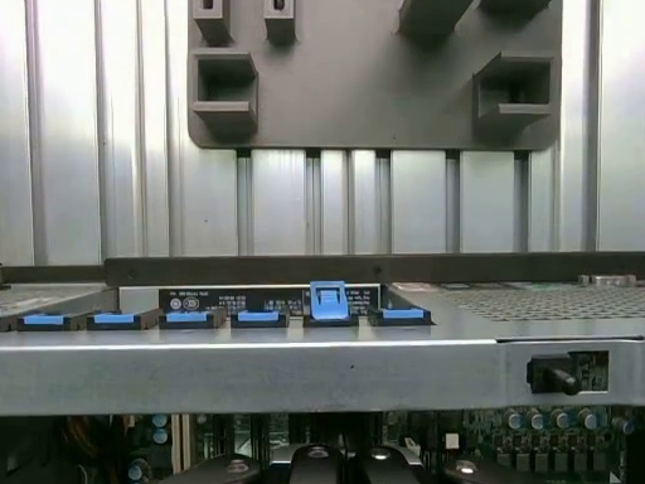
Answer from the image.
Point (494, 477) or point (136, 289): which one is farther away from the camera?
point (136, 289)
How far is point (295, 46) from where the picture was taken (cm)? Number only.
28.1
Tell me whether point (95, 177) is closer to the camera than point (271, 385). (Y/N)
N.
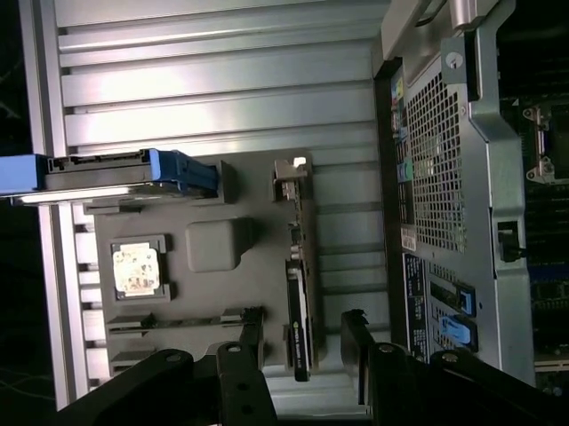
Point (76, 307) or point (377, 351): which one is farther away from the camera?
point (76, 307)
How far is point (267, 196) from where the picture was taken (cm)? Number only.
34.0
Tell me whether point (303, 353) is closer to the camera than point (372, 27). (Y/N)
Y.
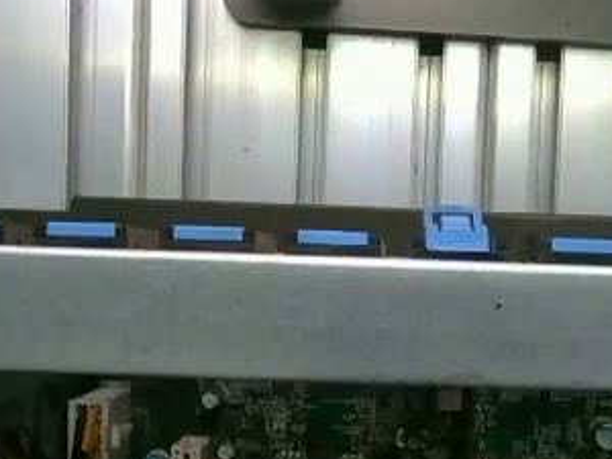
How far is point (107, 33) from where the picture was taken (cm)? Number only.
28.9
